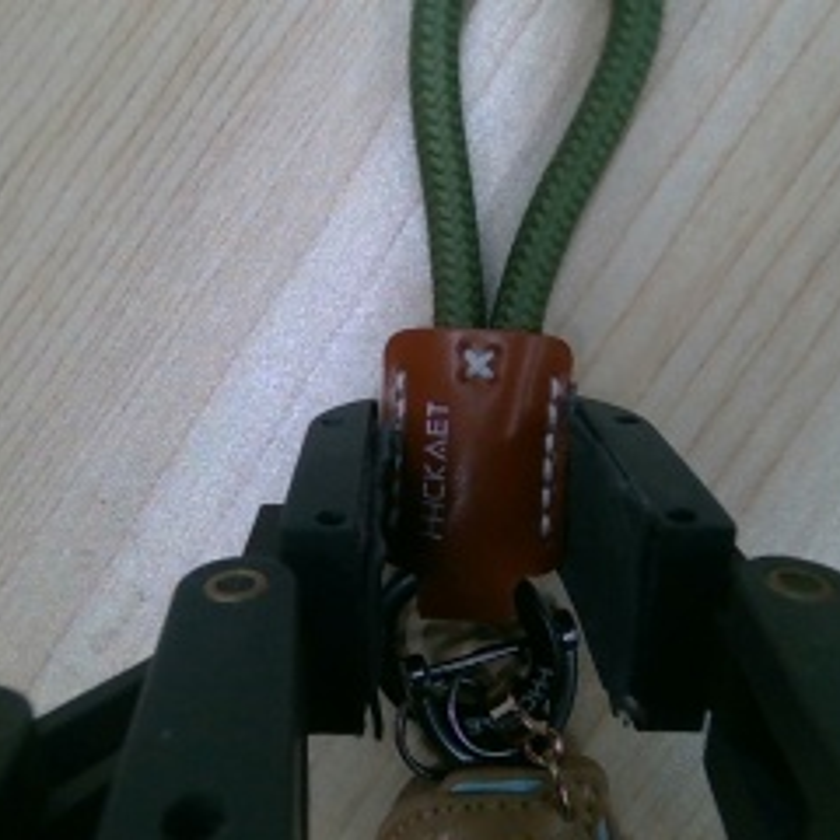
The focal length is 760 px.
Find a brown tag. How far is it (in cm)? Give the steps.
Pixel: (474, 400)
Edge pixels: (476, 330), (476, 617)
Size in pixels = 617 - 330 = 287 px
Actual size: about 3.3 cm
Distance = focal length * actual size / size in pixels = 760 * 3.3 / 287 = 8.7 cm
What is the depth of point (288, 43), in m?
0.11
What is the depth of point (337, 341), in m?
0.11
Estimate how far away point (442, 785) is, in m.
0.11
